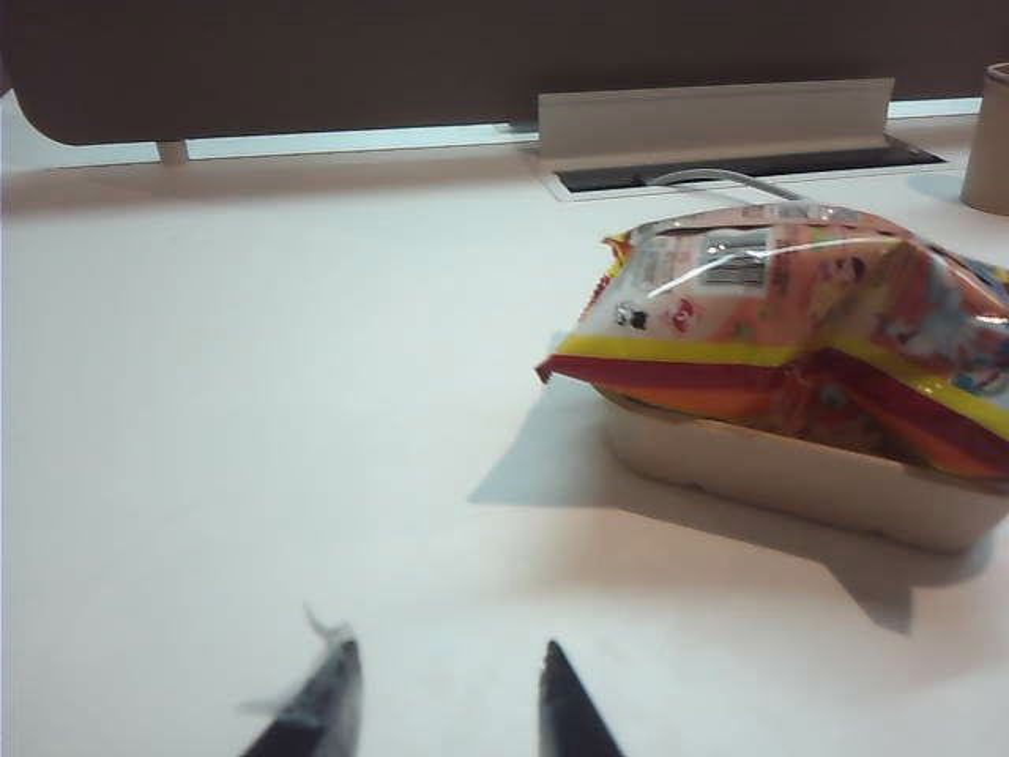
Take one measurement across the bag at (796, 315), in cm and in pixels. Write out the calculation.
Actual size ~ 8.8 cm
Endpoints: (771, 429), (822, 203)
Size in pixels = sqrt((822 - 771)**2 + (429 - 203)**2) = 232 px
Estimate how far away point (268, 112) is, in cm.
61.4
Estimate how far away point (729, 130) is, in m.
0.690
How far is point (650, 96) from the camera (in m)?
0.655
